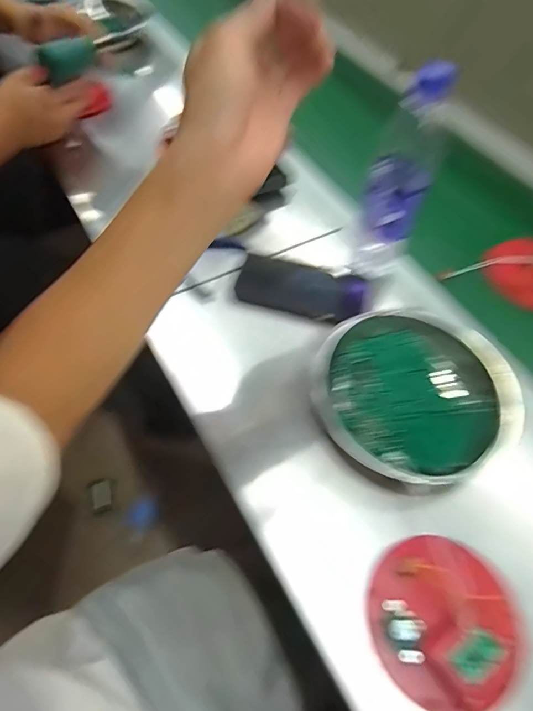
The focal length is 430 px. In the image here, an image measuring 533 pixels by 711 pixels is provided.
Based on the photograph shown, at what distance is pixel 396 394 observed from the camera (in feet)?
1.457

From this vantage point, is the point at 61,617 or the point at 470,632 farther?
the point at 61,617

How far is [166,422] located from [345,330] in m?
0.801

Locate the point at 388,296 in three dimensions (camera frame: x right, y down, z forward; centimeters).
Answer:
(15.6, -7.5, 54.7)

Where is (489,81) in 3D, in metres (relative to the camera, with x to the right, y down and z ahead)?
(0.282, -0.346, 0.543)

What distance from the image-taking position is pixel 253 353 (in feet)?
1.684

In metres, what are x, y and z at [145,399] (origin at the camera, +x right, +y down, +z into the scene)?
(-0.326, 0.119, 1.160)

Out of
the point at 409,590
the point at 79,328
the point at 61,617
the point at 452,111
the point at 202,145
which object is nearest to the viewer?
the point at 202,145

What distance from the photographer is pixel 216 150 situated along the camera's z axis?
27.8cm

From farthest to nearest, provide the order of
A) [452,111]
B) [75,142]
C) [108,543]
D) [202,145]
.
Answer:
1. [108,543]
2. [75,142]
3. [452,111]
4. [202,145]

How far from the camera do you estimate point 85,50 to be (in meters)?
0.591

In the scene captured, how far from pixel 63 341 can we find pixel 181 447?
0.861m

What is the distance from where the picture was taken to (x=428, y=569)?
0.348 meters

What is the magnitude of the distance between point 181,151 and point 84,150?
551mm

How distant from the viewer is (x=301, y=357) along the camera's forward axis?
48.6cm

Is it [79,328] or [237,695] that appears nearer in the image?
[79,328]

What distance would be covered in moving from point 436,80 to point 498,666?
477 millimetres

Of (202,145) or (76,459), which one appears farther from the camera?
(76,459)

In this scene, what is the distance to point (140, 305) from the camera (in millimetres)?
327

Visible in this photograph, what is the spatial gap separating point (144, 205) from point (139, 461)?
3.146 feet

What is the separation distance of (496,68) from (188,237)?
491 millimetres

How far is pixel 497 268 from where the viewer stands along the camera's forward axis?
0.554 m

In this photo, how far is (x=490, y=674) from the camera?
31.3cm
